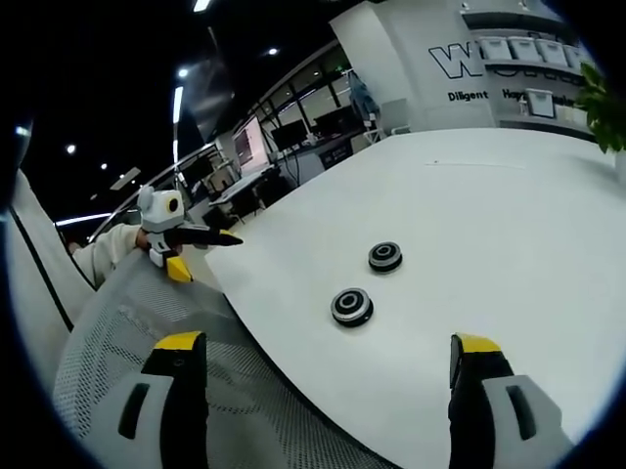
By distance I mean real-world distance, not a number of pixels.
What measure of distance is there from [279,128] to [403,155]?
2436 millimetres

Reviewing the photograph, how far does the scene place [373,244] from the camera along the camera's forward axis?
1.000 feet

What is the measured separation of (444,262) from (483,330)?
10.3 cm

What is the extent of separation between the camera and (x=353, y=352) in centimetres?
17.6

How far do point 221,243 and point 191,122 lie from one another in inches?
182.94

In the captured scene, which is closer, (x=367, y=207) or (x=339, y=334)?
(x=339, y=334)

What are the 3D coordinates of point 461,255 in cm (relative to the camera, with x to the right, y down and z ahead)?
(16.7, 1.9, 21.2)

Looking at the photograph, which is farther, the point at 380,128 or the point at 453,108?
the point at 380,128

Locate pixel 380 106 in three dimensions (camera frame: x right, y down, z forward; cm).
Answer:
(69.4, -164.5, 211.1)

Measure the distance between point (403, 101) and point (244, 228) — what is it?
2.275 meters

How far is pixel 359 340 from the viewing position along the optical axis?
18.4cm

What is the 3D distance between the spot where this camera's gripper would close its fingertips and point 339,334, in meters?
0.083

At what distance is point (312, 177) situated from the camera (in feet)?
7.872

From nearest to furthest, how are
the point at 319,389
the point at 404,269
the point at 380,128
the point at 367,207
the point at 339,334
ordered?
the point at 319,389, the point at 339,334, the point at 404,269, the point at 367,207, the point at 380,128

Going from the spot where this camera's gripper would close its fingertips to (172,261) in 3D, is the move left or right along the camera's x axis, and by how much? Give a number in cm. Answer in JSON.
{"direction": "left", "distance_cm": 20.5}

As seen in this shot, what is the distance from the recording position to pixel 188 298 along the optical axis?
262 millimetres

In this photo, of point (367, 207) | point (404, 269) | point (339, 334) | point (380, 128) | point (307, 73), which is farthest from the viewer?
point (307, 73)

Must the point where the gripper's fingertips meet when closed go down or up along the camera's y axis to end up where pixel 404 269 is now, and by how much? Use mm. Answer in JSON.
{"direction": "up", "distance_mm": 26}

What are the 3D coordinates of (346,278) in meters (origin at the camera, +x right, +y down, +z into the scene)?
(0.030, 0.051, 0.266)

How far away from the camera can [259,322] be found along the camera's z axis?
25.7cm

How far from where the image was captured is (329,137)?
2451 mm

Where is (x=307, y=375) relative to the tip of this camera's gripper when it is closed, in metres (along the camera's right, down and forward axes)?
(-0.020, 0.070, 0.044)

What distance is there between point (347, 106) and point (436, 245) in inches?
132.93

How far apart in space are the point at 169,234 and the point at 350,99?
8.979 feet

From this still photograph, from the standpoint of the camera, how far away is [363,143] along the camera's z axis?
242.3 centimetres

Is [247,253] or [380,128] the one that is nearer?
[247,253]

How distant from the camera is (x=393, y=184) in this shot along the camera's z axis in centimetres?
46.5
